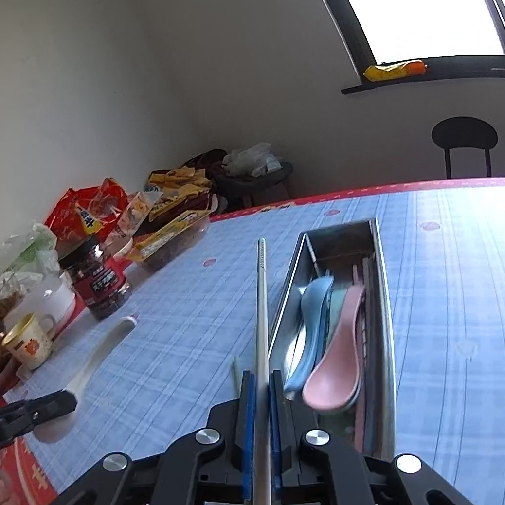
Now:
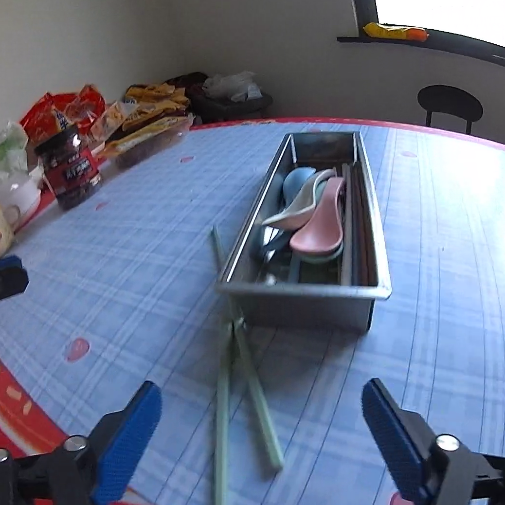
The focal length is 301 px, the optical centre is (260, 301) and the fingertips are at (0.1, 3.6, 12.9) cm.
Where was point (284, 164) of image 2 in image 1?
[302, 267]
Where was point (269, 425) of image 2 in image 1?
out of view
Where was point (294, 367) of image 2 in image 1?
out of view
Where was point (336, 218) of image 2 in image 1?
[353, 347]
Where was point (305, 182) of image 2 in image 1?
[322, 302]
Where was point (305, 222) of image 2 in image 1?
[322, 356]
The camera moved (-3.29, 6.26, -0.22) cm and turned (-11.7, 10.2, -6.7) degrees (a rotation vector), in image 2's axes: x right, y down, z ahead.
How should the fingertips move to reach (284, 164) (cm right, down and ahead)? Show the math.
In image 1: (302, 267)
Lens distortion: too large to triangulate
Depth by eye ≈ 30.5 cm
Right of the camera ≈ 2.7 cm
Down from the camera ≈ -15.1 cm
Offset = (right, down, depth) - fingertips = (2.7, -15.1, 30.5) - (0.1, 3.6, 12.9) = (2.6, -18.7, 17.6) cm
Between the fingers? no
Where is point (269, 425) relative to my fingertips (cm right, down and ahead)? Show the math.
In image 1: out of view, so can't triangulate
Depth by eye ≈ 14.5 cm
Right of the camera ≈ 0.5 cm
Down from the camera ≈ 6.4 cm
Offset = (right, down, depth) - fingertips = (0.5, 6.4, 14.5) - (0.1, 3.6, 12.9) = (0.4, 2.8, 1.6) cm
Between the fingers? no
